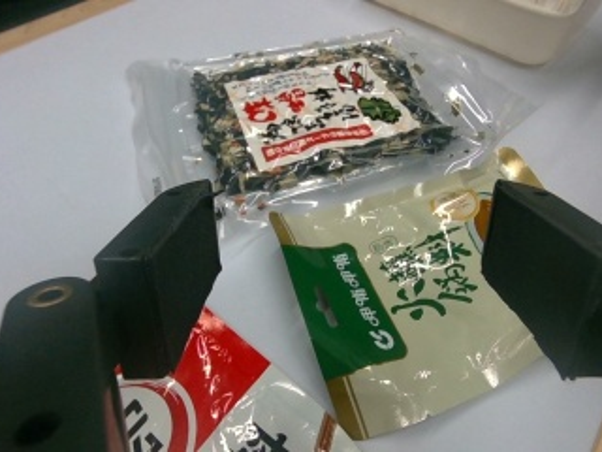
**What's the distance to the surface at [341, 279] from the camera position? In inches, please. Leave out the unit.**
8.9

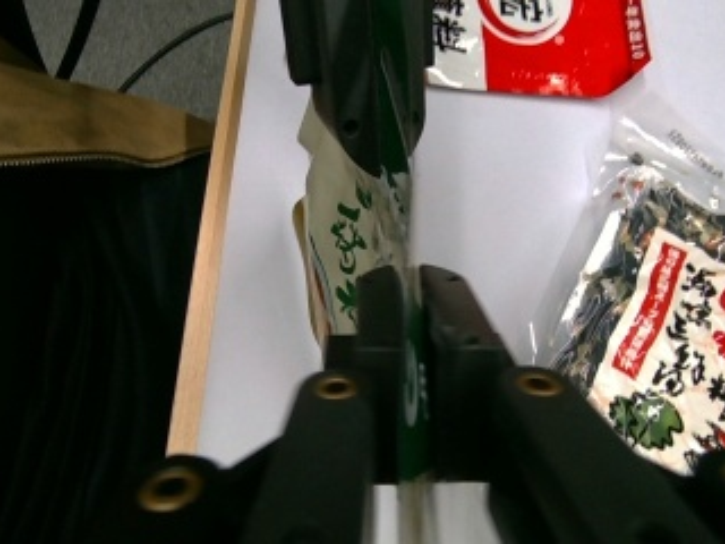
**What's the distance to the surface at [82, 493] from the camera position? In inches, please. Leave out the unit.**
10.6

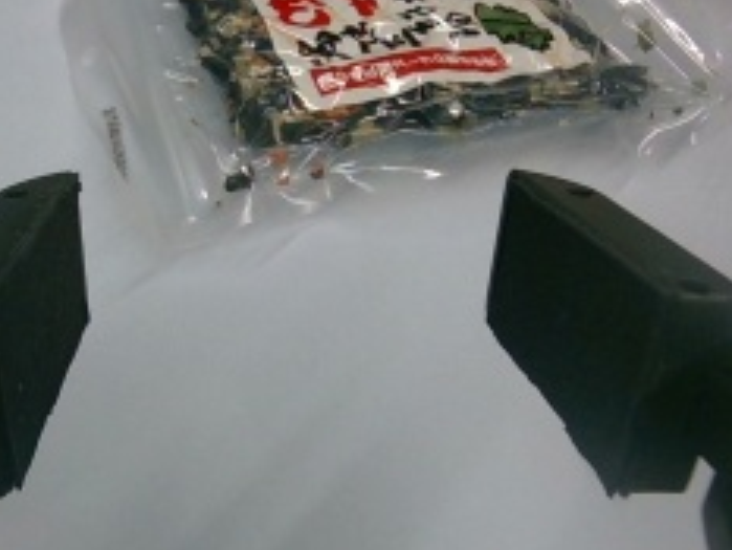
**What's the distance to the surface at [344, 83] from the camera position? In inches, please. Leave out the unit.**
9.6

